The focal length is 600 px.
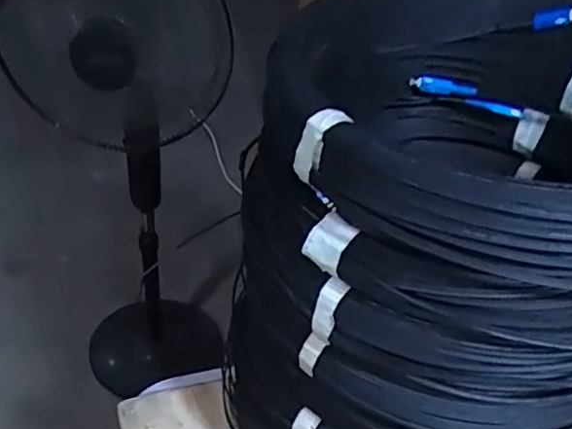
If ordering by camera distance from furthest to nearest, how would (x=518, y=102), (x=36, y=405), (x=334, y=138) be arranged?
(x=36, y=405), (x=518, y=102), (x=334, y=138)

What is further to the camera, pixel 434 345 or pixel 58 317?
pixel 58 317

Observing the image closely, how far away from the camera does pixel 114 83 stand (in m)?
1.060

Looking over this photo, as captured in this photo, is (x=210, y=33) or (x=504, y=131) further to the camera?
(x=210, y=33)

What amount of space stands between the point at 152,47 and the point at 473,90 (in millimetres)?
653

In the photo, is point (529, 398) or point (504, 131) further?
point (504, 131)

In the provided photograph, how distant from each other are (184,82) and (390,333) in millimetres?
832

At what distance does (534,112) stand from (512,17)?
8.0 cm

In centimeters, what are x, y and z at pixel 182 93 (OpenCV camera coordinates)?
(-18.9, -21.3, 112.2)

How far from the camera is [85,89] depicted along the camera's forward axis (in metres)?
1.069

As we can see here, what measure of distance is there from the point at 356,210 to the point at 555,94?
0.898 ft

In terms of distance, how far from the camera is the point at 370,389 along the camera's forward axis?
390mm

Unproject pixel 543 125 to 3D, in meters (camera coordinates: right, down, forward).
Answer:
(0.218, -0.072, 0.542)

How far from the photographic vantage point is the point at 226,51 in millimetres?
1118

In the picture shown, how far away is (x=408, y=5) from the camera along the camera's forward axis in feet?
1.595

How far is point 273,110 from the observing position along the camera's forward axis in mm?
451

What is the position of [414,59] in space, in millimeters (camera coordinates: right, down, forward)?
(102, -120, 510)

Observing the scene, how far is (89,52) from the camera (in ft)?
3.354

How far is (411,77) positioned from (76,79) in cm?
71.9

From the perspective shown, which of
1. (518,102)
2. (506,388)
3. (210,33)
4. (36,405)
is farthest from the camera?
(36,405)

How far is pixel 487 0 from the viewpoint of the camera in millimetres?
502

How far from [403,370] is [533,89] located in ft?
0.936

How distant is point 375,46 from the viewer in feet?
1.612
